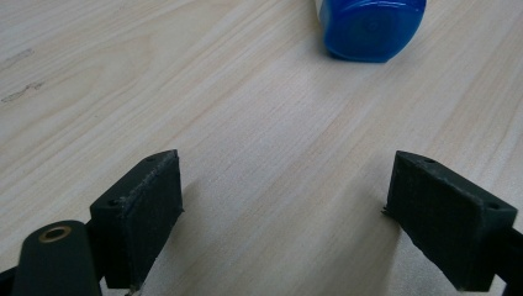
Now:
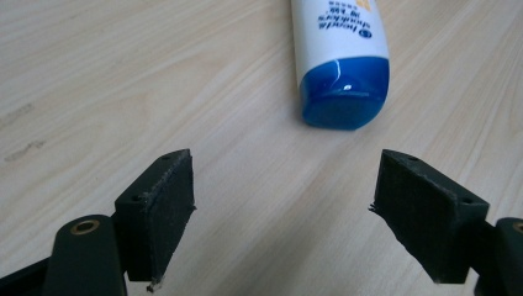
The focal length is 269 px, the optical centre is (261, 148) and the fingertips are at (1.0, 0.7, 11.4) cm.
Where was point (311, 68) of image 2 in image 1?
out of view
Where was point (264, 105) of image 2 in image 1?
[280, 40]
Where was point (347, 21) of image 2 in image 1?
out of view
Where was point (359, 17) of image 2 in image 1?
out of view
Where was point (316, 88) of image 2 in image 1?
[340, 2]
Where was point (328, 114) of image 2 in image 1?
[355, 37]
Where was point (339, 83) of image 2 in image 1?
out of view
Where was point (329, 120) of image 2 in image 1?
[356, 46]
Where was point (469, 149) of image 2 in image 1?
out of view
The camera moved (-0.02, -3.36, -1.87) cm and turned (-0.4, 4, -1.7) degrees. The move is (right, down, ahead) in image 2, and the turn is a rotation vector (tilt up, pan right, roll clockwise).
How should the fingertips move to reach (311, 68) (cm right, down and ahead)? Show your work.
In image 1: out of view, so can't triangulate
Depth: about 14.5 cm
Right of the camera = (x - centre x) * depth / focal length = (311 - 261) * 14.5 / 269 = 2.7 cm
Down from the camera = (y - centre y) * depth / focal length = (68 - 148) * 14.5 / 269 = -4.3 cm
From the fingertips = (right, down, depth) - fingertips = (2.7, -4.3, 14.5) - (1.0, 0.7, 11.4) = (1.7, -5.0, 3.1) cm
If I closed now, would that point be between the fingertips? no
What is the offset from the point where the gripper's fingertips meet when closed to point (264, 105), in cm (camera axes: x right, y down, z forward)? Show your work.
In image 1: (280, 40)
Lens distortion: small
With the camera's turn undone = (280, 40) rotated by (0.4, -4, 1.7) degrees = (264, 38)
Disparity in y = 38 - 105 = -67 px
Pixels from centre = 38 - 148 = -110 px
Depth = (focal length * move down - pixels from centre * move ahead) / disparity = (269 * (-3.36) - (-110) * (-1.87)) / (-67) = (-903.84 - 205.7) / (-67) = -1109.54 / (-67) = 16.6 cm
Right of the camera = (x - centre x) * depth / focal length = (264 - 261) * 16.6 / 269 = 0.2 cm
Down from the camera = (y - centre y) * depth / focal length = (105 - 148) * 16.6 / 269 = -2.7 cm
From the fingertips = (right, down, depth) - fingertips = (0.2, -2.7, 16.6) - (1.0, 0.7, 11.4) = (-0.8, -3.4, 5.2) cm
If I closed now, would that point be between the fingertips? no
